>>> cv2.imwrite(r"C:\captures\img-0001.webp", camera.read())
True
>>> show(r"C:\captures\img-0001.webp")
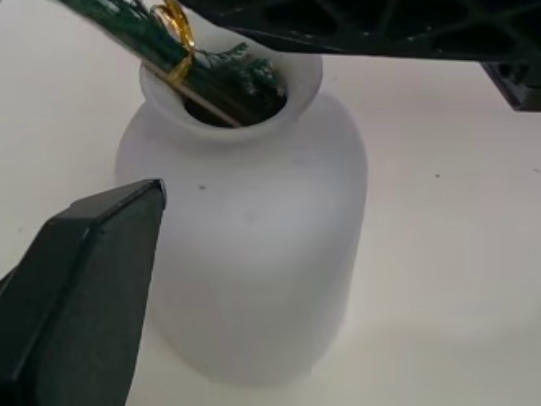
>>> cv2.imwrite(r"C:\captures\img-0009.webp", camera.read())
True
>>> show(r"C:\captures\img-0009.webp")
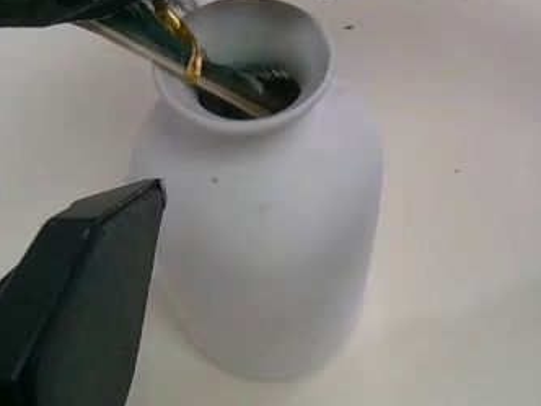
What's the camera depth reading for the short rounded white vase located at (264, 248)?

The short rounded white vase located at (264, 248) sits about 0.177 m away.

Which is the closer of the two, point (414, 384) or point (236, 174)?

Point (236, 174) is closest.

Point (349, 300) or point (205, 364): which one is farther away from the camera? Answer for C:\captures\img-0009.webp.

Point (205, 364), it's more distant.

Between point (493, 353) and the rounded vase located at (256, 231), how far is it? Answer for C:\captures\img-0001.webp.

Best guess: 0.142 m.

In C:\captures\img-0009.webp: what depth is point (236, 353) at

0.234 m.

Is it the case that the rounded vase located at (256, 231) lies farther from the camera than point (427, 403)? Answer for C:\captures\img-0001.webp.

No.

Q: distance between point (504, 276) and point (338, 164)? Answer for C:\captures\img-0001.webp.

They're about 0.138 m apart.

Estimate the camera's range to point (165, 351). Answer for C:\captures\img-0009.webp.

Roughly 0.271 m.

